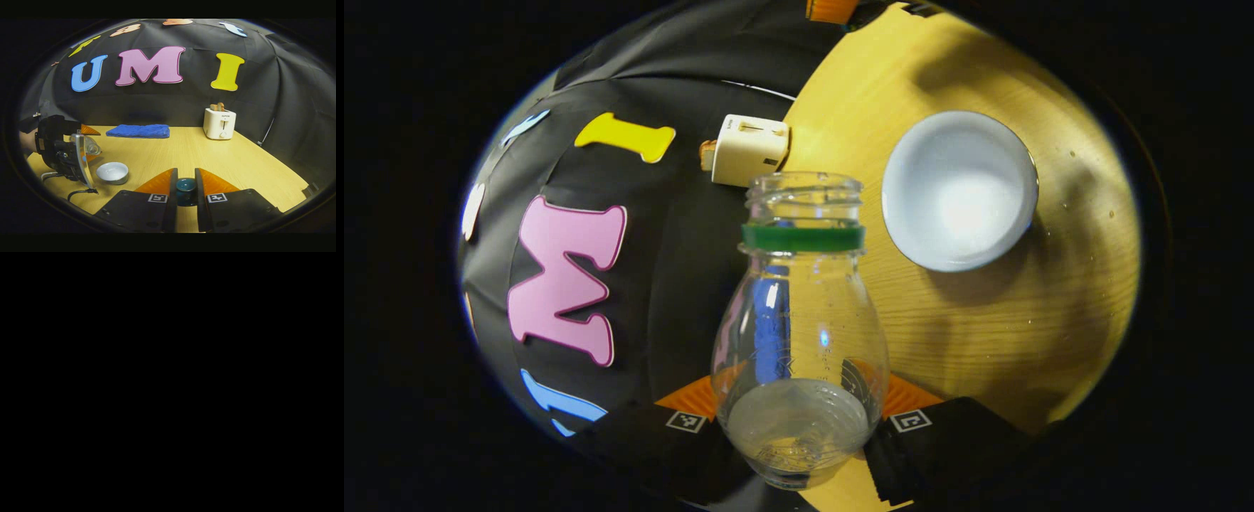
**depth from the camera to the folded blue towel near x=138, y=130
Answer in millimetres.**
638 millimeters

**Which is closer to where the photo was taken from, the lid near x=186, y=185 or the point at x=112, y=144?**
The lid near x=186, y=185

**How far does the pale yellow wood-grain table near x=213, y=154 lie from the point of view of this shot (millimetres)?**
384 millimeters

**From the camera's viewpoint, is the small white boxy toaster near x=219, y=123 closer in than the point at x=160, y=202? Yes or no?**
No

